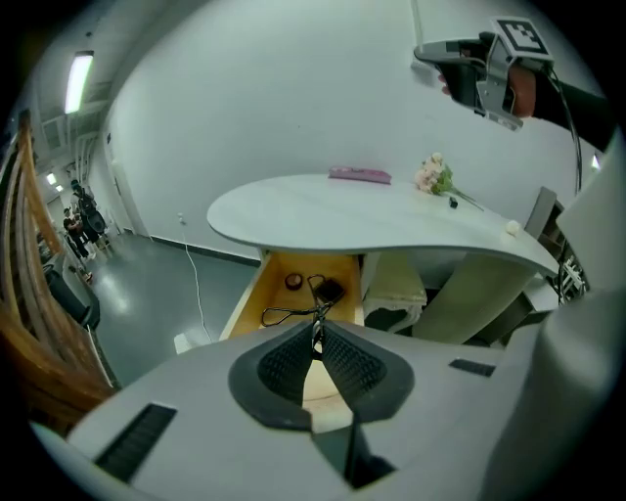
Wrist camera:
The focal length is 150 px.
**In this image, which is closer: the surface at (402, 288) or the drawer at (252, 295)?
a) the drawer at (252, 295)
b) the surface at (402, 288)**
a

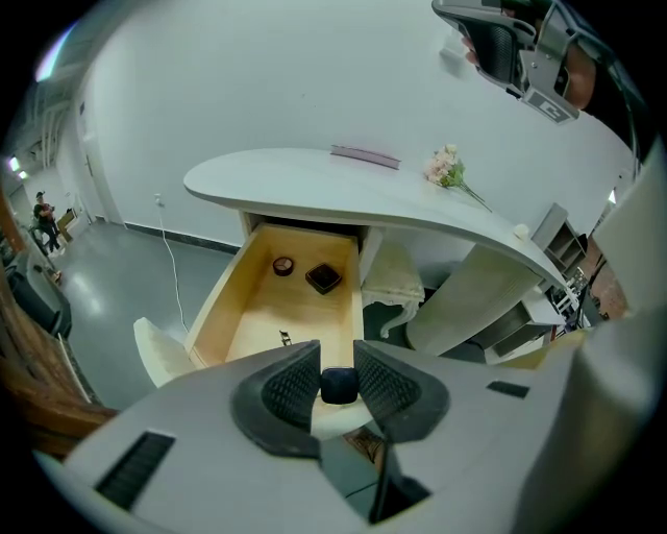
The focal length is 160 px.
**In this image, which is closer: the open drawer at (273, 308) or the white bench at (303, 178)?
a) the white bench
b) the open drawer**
a

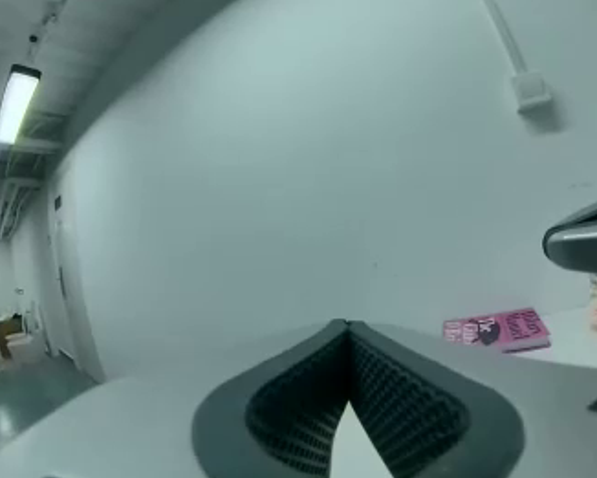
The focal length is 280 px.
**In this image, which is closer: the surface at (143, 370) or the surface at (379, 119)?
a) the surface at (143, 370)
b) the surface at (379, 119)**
b

